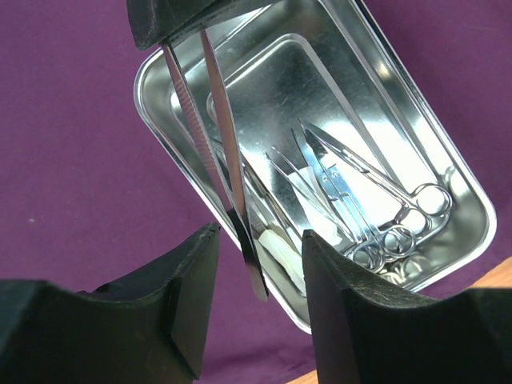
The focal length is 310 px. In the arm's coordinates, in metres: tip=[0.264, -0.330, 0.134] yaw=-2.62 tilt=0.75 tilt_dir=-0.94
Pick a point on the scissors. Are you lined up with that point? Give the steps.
Scissors: at (372, 246)
Where the gripper would land if lowered vertically: (259, 233)
Gap right in the picture ≈ 0.081 m
Gap up in the picture ≈ -0.035 m
Picture right, in the arm's axes = (cos(yaw), sin(yaw)) = (cos(-2.62), sin(-2.62)) = (-0.867, -0.498)
Picture up, in the arm's axes = (-sin(yaw), cos(yaw)) = (0.498, -0.867)
Move = gap right × picture right + gap up × picture up = 0.081 × (-0.867, -0.498) + (-0.035) × (0.498, -0.867) = (-0.088, -0.010) m
Goal = tip + move = (0.264, -0.330) + (-0.088, -0.010) = (0.176, -0.340) m
Length of the move = √((-0.088)² + (-0.010)²) = 0.089 m
Lined up (within 0.02 m)? 0.089 ≥ 0.02, so no
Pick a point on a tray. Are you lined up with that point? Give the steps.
Tray: at (314, 60)
Where the gripper would land if lowered vertically: (259, 233)
Gap right in the picture ≈ 0.028 m
Gap up in the picture ≈ 0.111 m
Picture right, in the arm's axes = (cos(yaw), sin(yaw)) = (cos(-2.62), sin(-2.62)) = (-0.867, -0.498)
Picture up, in the arm's axes = (-sin(yaw), cos(yaw)) = (0.498, -0.867)
Move = gap right × picture right + gap up × picture up = 0.028 × (-0.867, -0.498) + 0.111 × (0.498, -0.867) = (0.031, -0.110) m
Goal = tip + move = (0.264, -0.330) + (0.031, -0.110) = (0.295, -0.440) m
Length of the move = √(0.031² + (-0.110)²) = 0.114 m
Lined up (within 0.02 m)? 0.114 ≥ 0.02, so no
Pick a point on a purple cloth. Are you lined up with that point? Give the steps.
Purple cloth: at (97, 200)
Where the gripper would land if lowered vertically: (259, 233)
Gap right in the picture ≈ -0.158 m
Gap up in the picture ≈ -0.005 m (measured parallel to the ground, though from here the point appears above the landing spot)
Picture right, in the arm's axes = (cos(yaw), sin(yaw)) = (cos(-2.62), sin(-2.62)) = (-0.867, -0.498)
Picture up, in the arm's axes = (-sin(yaw), cos(yaw)) = (0.498, -0.867)
Move = gap right × picture right + gap up × picture up = -0.158 × (-0.867, -0.498) + (-0.005) × (0.498, -0.867) = (0.134, 0.083) m
Goal = tip + move = (0.264, -0.330) + (0.134, 0.083) = (0.398, -0.247) m
Length of the move = √(0.134² + 0.083²) = 0.158 m
Lined up (within 0.02 m)? 0.158 ≥ 0.02, so no
